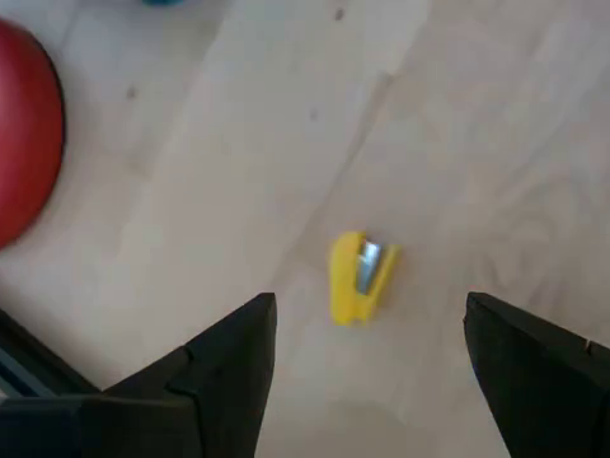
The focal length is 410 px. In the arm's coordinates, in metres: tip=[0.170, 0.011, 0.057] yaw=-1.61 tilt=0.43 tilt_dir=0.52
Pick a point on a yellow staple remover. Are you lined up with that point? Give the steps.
Yellow staple remover: at (361, 276)
Where the gripper would land: (389, 281)
Error right in the image ≈ -0.010 m
Error up in the image ≈ 0.003 m
Image right, in the arm's axes = (cos(yaw), sin(yaw)) = (cos(-1.61), sin(-1.61)) = (-0.039, -0.999)
Image up, in the arm's axes = (-sin(yaw), cos(yaw)) = (0.999, -0.039)
Move = error right × image right + error up × image up = -0.010 × (-0.039, -0.999) + 0.003 × (0.999, -0.039) = (0.003, 0.010) m
Target = tip + move = (0.170, 0.011) + (0.003, 0.010) = (0.173, 0.021) m
Distance to move = √(0.003² + 0.010²) = 0.010 m
Lined up (within 0.02 m)? 0.010 < 0.02, so yes
